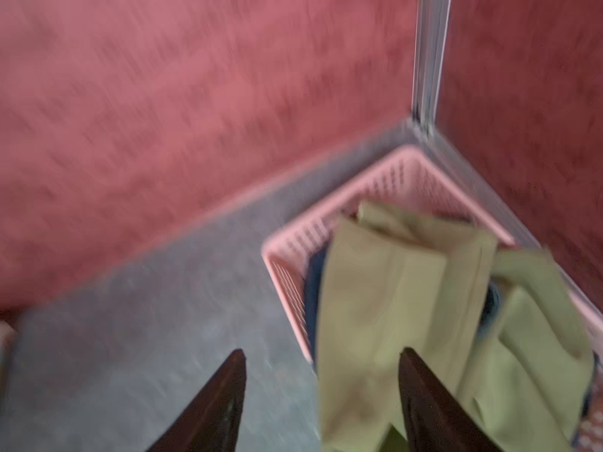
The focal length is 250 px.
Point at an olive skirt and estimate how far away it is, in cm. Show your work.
Location: (384, 305)
Opposite edges: (317, 326), (585, 326)
Span in the image = 585 - 317 = 268 px
Actual span ≈ 25.4 cm
Distance = focal length · actual span / span in the image = 250 · 25.4 / 268 = 23.7 cm
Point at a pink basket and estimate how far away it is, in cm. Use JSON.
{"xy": [294, 266], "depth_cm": 39.8}
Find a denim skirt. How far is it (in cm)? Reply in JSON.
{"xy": [314, 285], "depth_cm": 32.8}
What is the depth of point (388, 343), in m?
0.212
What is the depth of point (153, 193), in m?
0.449
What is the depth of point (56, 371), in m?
0.471
